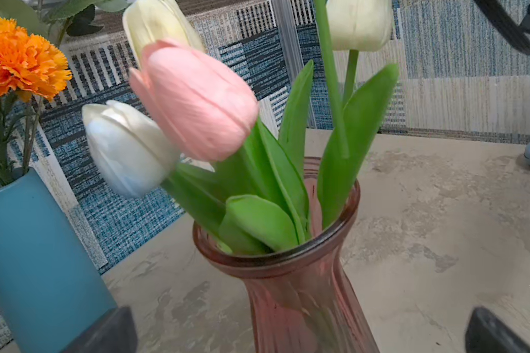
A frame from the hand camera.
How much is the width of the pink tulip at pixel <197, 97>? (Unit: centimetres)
3.0cm
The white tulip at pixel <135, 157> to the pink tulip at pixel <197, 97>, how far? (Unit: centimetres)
5.3cm
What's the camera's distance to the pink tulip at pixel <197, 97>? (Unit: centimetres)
11.5cm
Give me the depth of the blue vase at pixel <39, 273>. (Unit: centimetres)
36.2cm
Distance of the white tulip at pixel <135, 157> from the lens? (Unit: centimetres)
14.8cm
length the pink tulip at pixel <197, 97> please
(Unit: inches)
1.7in
